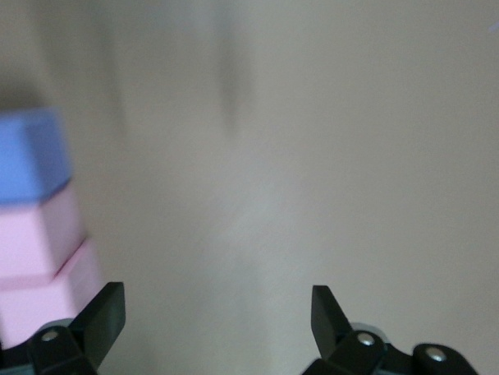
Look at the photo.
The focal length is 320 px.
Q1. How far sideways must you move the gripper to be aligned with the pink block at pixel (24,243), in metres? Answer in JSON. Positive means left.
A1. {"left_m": 0.15}

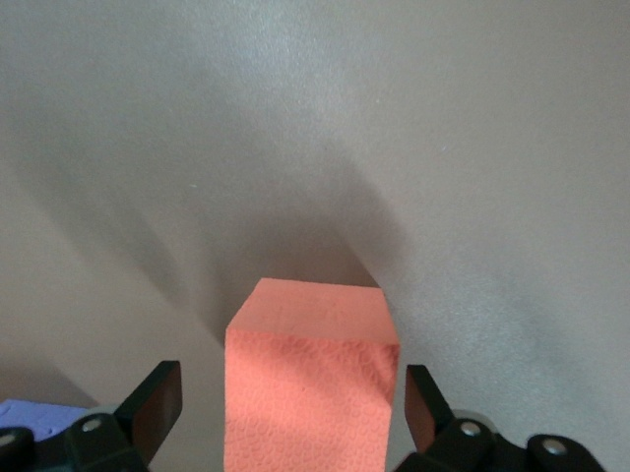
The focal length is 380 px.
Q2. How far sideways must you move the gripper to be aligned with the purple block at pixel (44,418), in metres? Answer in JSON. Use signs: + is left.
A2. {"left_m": 0.14}

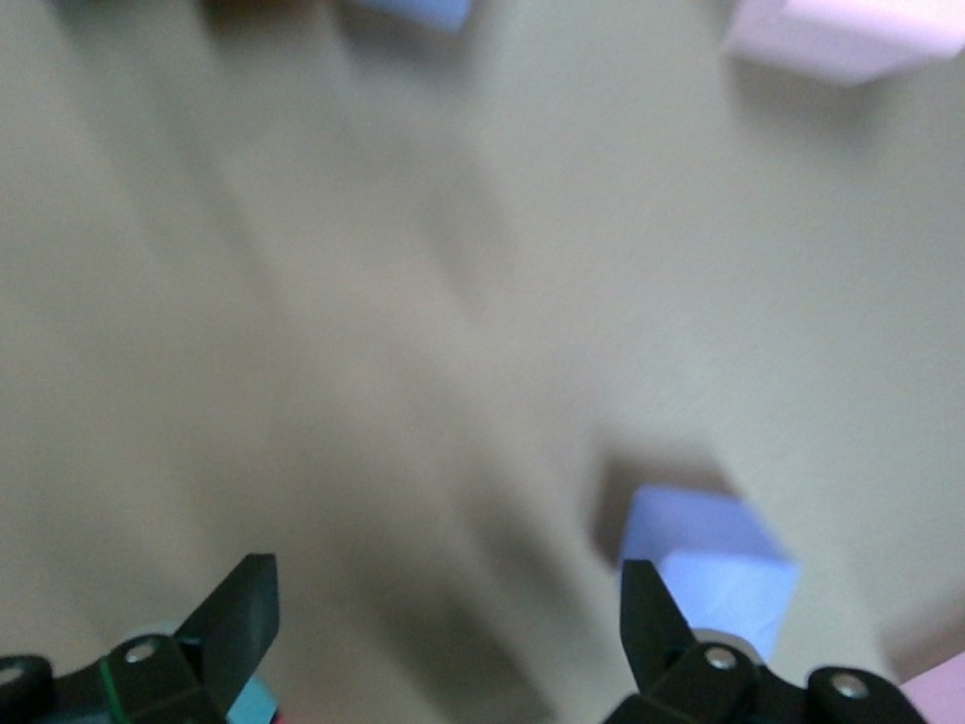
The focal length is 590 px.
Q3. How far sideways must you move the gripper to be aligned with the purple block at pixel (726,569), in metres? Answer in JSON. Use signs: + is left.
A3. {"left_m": -0.12}

